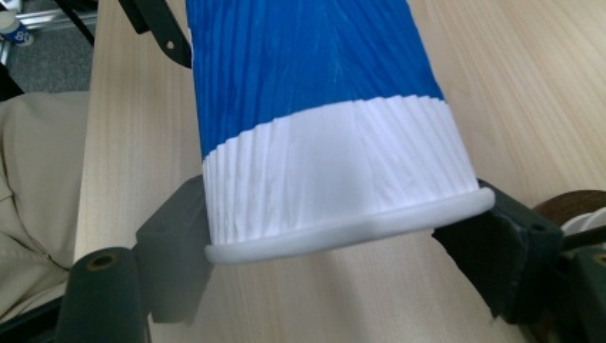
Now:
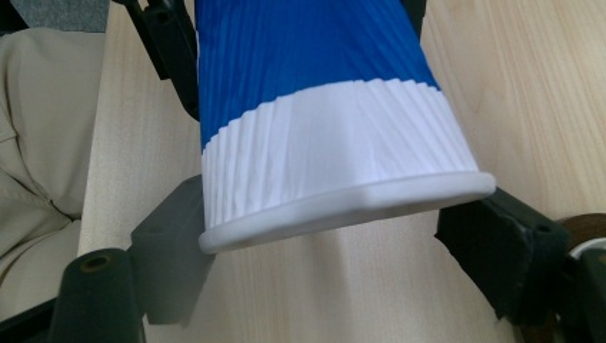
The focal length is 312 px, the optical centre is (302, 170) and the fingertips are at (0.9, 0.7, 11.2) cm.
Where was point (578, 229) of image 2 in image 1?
[561, 208]
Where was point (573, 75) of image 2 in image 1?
[532, 67]
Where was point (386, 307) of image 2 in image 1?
[383, 312]
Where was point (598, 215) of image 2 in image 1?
[579, 192]
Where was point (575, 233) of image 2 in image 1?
[559, 212]
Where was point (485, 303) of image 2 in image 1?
[481, 302]
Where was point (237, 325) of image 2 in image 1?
out of view
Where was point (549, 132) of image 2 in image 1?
[518, 121]
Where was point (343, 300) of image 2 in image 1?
[340, 309]
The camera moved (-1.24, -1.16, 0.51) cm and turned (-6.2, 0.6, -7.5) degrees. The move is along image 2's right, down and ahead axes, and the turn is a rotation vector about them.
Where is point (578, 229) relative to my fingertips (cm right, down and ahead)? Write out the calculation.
In image 1: (561, 208)
Lens distortion: small
Without the rotation = (561, 208) rotated by (6.2, -0.6, 7.5) degrees = (547, 206)
Parallax in x = 547 - 578 = -31 px
Pixels from centre = 547 - 302 = 245 px
Depth = (focal length * move right - pixels from centre * move ahead) / parallax = (312 * (-1.24) - 245 * 0.51) / (-31) = (-386.88 - 124.95) / (-31) = -511.83 / (-31) = 16.5 cm
Right of the camera ~ 14.8 cm
Down from the camera ~ 3.1 cm
Offset = (right, down, depth) - fingertips = (14.8, 3.1, 16.5) - (0.9, 0.7, 11.2) = (13.9, 2.4, 5.3) cm
Would the fingertips close on that exact spot? no
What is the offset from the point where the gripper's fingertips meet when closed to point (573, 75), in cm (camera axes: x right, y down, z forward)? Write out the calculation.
In image 1: (532, 67)
Lens distortion: small
Without the rotation = (532, 67) rotated by (6.2, -0.6, 7.5) degrees = (549, 61)
Parallax in x = 549 - 573 = -24 px
Pixels from centre = 549 - 302 = 247 px
Depth = (focal length * move right - pixels from centre * move ahead) / parallax = (312 * (-1.24) - 247 * 0.51) / (-24) = (-386.88 - 125.97) / (-24) = -512.85 / (-24) = 21.4 cm
Right of the camera ~ 18.8 cm
Down from the camera ~ -6.7 cm
Offset = (right, down, depth) - fingertips = (18.8, -6.7, 21.4) - (0.9, 0.7, 11.2) = (17.9, -7.4, 10.2) cm
Would the fingertips close on that exact spot? no
